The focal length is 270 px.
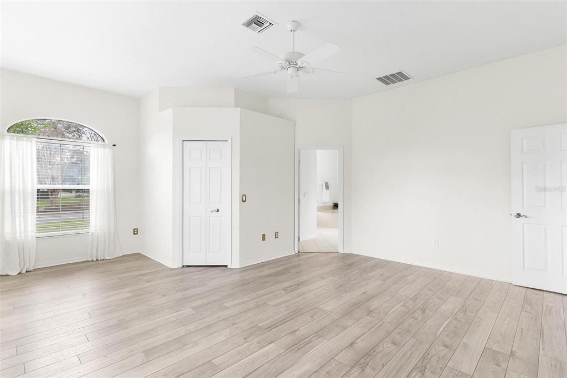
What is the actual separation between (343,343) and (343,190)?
11.6ft

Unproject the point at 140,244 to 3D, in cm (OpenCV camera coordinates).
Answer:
(-294, 113, 564)

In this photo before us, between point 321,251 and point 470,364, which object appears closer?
point 470,364

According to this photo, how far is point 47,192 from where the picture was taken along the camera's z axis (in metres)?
4.65

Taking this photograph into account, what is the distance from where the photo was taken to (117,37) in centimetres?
334

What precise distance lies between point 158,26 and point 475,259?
17.4 feet

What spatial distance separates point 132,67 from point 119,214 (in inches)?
110

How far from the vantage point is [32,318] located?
111 inches

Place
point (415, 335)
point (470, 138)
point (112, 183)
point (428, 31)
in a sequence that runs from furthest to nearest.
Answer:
point (112, 183) → point (470, 138) → point (428, 31) → point (415, 335)

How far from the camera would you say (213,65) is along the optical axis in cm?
405

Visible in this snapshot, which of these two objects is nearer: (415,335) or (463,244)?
(415,335)

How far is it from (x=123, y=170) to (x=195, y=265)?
2482 millimetres

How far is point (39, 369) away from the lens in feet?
6.68

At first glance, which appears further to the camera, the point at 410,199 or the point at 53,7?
the point at 410,199

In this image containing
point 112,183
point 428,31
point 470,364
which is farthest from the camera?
point 112,183

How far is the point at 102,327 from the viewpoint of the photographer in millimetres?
2646

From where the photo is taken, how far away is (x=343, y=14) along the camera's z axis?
9.35ft

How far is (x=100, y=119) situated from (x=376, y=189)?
17.7 feet

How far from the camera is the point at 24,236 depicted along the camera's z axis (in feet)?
14.2

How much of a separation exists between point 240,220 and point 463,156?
12.1 feet

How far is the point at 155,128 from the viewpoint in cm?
509

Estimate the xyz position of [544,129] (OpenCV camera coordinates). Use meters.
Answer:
(3.34, -0.76, 3.52)

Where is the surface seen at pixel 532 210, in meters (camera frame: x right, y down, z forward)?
(3.28, 0.28, 3.62)
